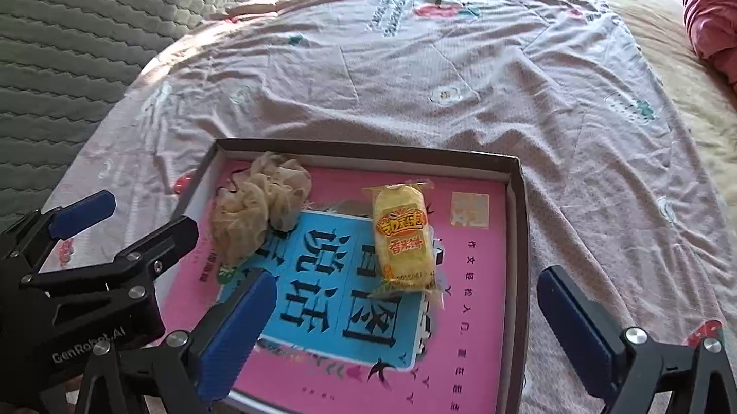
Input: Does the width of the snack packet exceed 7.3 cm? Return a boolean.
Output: false
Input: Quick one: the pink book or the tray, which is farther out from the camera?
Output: Comparing the tray with the pink book, the object at greater depth is the tray.
